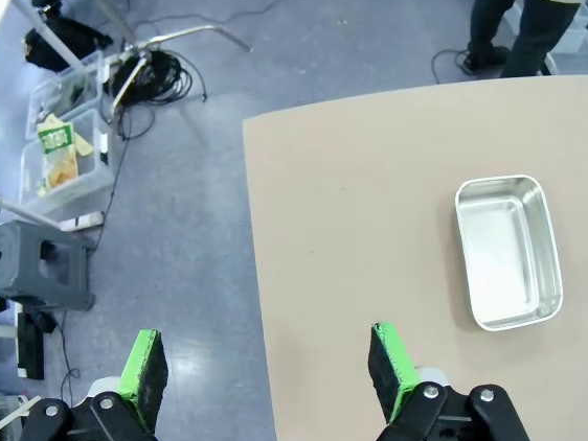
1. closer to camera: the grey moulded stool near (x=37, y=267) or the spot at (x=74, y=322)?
the grey moulded stool near (x=37, y=267)
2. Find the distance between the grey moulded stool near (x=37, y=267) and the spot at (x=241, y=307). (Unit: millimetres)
around 834 mm
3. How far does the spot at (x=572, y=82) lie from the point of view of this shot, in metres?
around 0.494 m
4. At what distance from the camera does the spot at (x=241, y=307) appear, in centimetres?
around 135.5 cm
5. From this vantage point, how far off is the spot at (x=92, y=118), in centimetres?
around 159.6 cm
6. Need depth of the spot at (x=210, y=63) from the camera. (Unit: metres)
around 1.699 m
